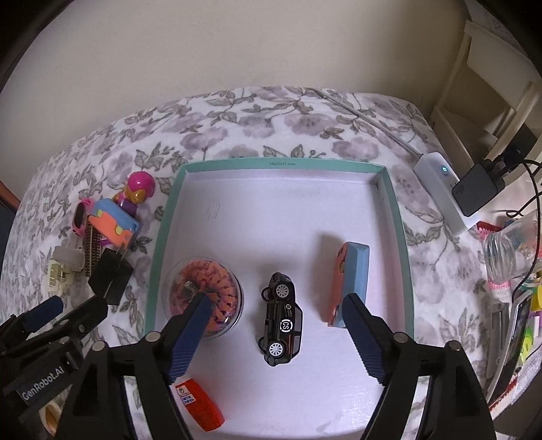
how much further back is the teal-rimmed white cardboard box @ x=278, y=163 compared to the black toy car @ x=280, y=320
[millimetres] Answer in a sentence.
Answer:
Relative to the camera, the teal-rimmed white cardboard box @ x=278, y=163 is deeper than the black toy car @ x=280, y=320 by 67mm.
how much further back is the spot at pixel x=270, y=63 compared to the spot at pixel x=248, y=395
[millimetres] Answer in a sentence.
Answer:
Relative to the camera, the spot at pixel x=270, y=63 is deeper than the spot at pixel x=248, y=395 by 147mm.
Can you tell how far the spot at pixel x=298, y=219 is from the camera in millimetres? Answer in a sentence.
Answer:
The estimated depth of the spot at pixel x=298, y=219 from the camera is 209mm.
camera distance: the spot at pixel x=419, y=390 less than the spot at pixel x=441, y=334? Write 1 for yes and 0 for no.
Answer:
1
Range to the spot at pixel x=301, y=286 in millimetres? Answer in a sentence.
Answer:
Relative to the camera, the spot at pixel x=301, y=286 sits at a depth of 184mm.
Tell me how far into the scene the spot at pixel x=309, y=228 sits, measured from the camera. [millimetres] Answer in a sentence.
Answer:
The depth at the spot at pixel x=309, y=228 is 205mm.
Could you tell me how far apart the black toy car @ x=280, y=320 and the teal-rimmed white cardboard box @ x=278, y=163 really are in millimetres? Answer in a sentence.
Answer:
The vector from the black toy car @ x=280, y=320 to the teal-rimmed white cardboard box @ x=278, y=163 has a length of 155mm.
How far is it from the spot at pixel x=309, y=228 over to the spot at pixel x=270, y=63 in millimetres? Answer in a sentence.
Answer:
The distance of the spot at pixel x=309, y=228 from the spot at pixel x=270, y=63 is about 338mm.
